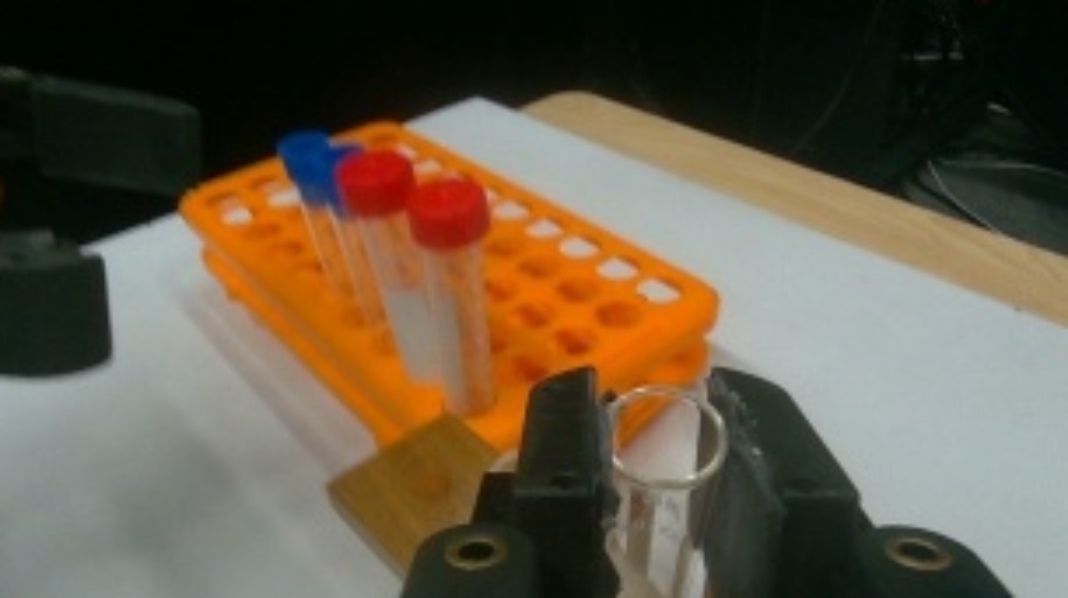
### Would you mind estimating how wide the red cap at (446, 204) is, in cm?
Around 1.9 centimeters.

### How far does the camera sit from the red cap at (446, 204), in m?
Around 0.192 meters.

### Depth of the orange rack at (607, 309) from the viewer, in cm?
Around 28.3 centimeters.

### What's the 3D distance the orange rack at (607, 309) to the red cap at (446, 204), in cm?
Around 10.3 centimeters.

